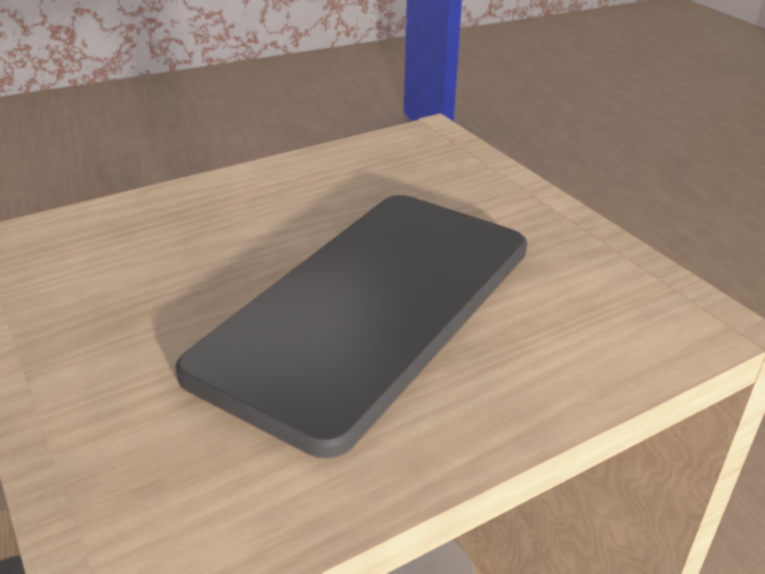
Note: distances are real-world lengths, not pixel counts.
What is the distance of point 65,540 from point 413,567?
26.3 cm

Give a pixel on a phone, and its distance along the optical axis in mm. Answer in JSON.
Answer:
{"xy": [352, 324], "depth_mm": 288}

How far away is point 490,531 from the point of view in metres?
0.530

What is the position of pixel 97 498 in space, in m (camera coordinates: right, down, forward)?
(-0.084, 0.063, 0.234)

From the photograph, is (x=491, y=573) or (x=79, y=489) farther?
(x=491, y=573)

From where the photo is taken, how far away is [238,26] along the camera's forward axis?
10.709ft

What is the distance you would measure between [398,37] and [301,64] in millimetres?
541

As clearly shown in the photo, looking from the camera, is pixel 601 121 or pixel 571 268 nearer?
pixel 571 268

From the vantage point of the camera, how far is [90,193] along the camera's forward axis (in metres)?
2.412

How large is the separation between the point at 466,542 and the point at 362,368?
34.5 cm

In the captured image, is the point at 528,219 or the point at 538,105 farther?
the point at 538,105

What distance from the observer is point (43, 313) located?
305mm

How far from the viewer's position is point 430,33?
8.349 feet

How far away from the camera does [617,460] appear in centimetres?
38.7

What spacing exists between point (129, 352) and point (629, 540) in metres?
0.264

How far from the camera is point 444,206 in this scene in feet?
1.230

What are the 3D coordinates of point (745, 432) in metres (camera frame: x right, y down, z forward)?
(0.147, 0.059, 0.320)

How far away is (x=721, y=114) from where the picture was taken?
2945 mm
